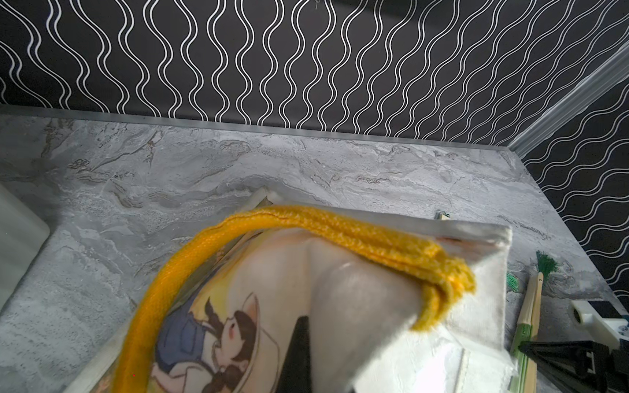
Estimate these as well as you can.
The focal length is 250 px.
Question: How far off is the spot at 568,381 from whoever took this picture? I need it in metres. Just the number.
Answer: 0.335

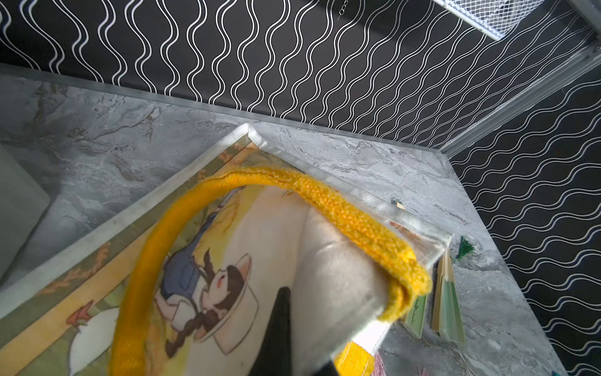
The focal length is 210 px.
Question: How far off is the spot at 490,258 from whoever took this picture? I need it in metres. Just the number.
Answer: 0.545

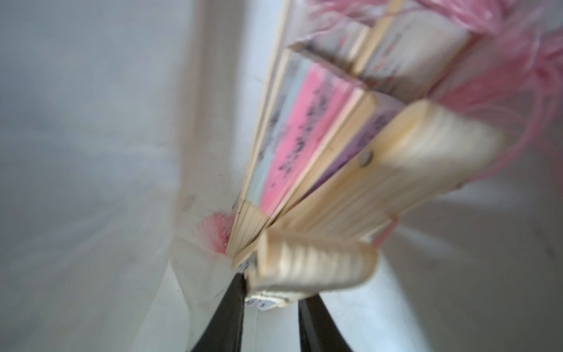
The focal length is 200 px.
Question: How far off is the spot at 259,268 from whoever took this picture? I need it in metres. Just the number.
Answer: 0.064

